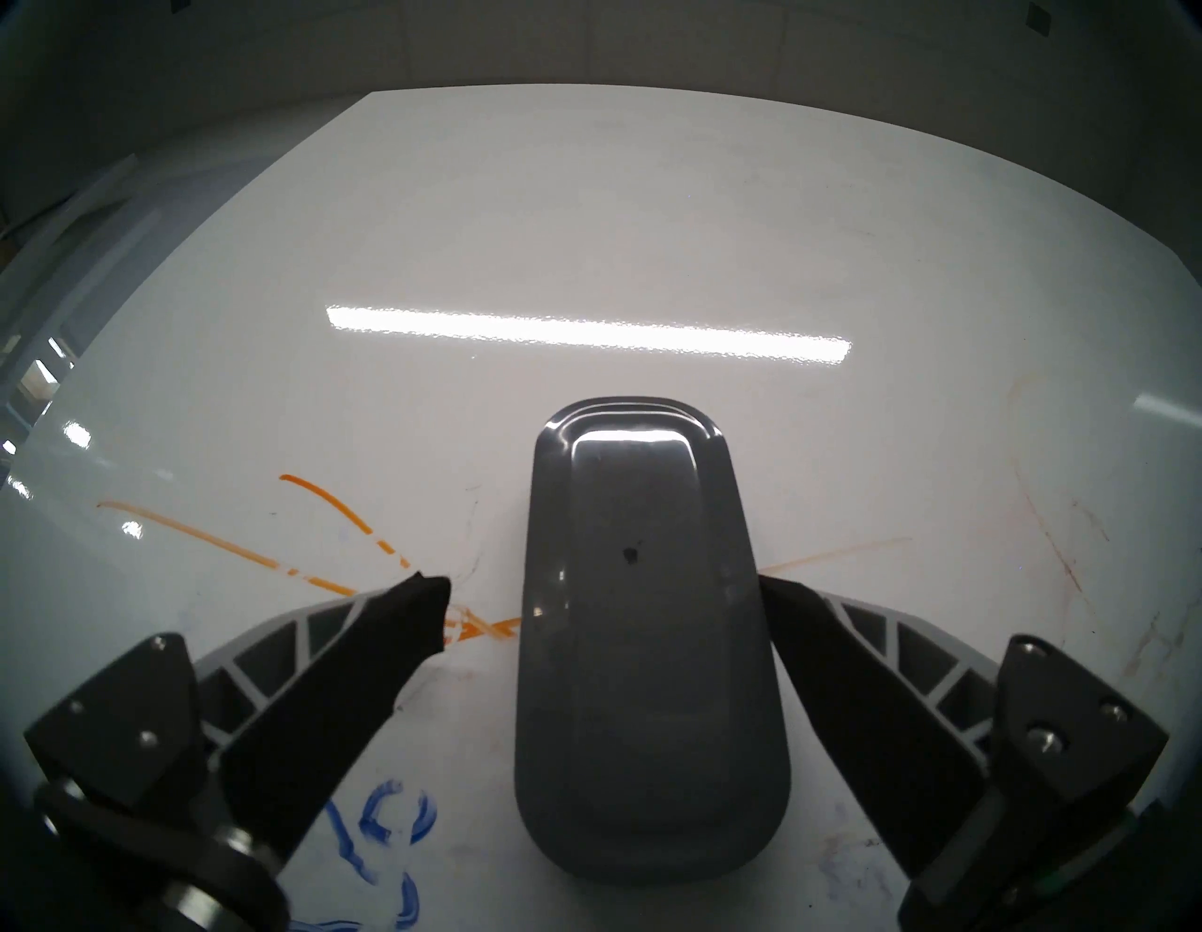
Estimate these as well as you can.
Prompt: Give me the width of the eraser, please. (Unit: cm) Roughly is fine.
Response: 5

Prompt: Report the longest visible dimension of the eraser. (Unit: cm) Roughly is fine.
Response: 11

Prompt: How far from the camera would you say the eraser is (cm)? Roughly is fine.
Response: 9

